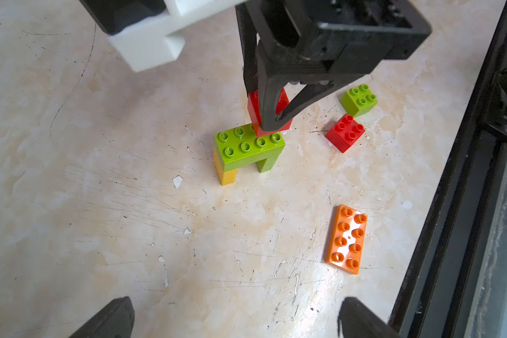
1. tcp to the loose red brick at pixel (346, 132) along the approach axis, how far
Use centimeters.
Approximately 21.0 centimeters.
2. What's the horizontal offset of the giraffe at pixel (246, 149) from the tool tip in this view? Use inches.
0.6 inches to the right.
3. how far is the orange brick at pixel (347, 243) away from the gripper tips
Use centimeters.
Approximately 18.5 centimeters.
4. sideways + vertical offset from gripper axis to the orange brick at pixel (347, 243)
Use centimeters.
12.1 centimeters to the right / 7.0 centimeters down.
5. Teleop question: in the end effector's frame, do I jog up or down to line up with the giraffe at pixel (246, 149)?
Up.
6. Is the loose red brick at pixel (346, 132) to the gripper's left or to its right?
Right.
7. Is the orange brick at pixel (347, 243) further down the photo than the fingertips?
No.
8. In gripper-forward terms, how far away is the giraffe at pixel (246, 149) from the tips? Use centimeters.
Approximately 13.9 centimeters.
